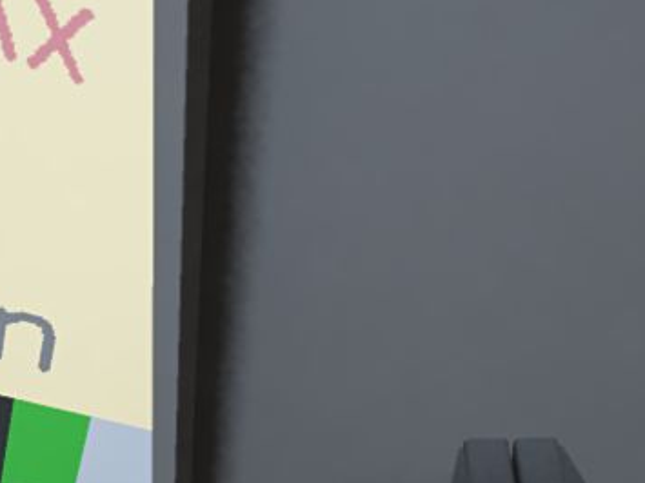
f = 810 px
Operator: Operator question: is the tray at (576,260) to the gripper's left in this view?
Robot: no
Operator: Distance the end effector must still advance to come level with the tray?
Robot: Roughly 2.5 centimetres ahead of the tips.
Operator: Measured only along the gripper's pointing direction, how far away from the fingertips is the spot at (24,2)?
Robot: I'd say 2.6 centimetres.
Operator: How far is the spot at (529,347) from the end effector fingertips?
Robot: It measures 2.6 centimetres.
Operator: What is the forward (approach-axis) distance from the jaw tips to the spot at (529,157)?
Robot: About 2.5 centimetres along the axis.
